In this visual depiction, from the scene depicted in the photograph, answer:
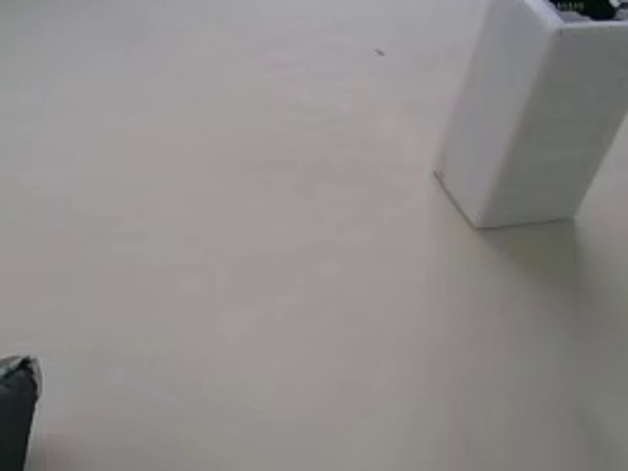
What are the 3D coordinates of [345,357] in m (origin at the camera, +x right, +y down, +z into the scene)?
(0.004, 0.016, 0.120)

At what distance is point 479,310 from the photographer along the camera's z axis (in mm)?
133

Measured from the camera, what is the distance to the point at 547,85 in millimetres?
129

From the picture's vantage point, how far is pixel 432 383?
0.394ft

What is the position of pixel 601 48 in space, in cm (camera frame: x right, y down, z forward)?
(3.8, -2.5, 12.8)

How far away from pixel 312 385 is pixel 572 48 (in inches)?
2.21

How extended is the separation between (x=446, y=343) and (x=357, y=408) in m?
0.019

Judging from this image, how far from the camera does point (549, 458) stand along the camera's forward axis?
0.113 metres

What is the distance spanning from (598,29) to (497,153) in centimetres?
2.2

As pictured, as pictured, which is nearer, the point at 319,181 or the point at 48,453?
the point at 48,453

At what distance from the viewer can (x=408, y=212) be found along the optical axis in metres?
0.146

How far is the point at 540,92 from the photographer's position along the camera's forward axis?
13.0 cm

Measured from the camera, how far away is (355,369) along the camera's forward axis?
0.119m

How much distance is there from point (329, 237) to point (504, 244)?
1.11 inches

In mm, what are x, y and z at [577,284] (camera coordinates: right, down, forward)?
(40, 8, 141)

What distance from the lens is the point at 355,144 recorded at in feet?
0.510

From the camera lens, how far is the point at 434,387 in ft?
0.392
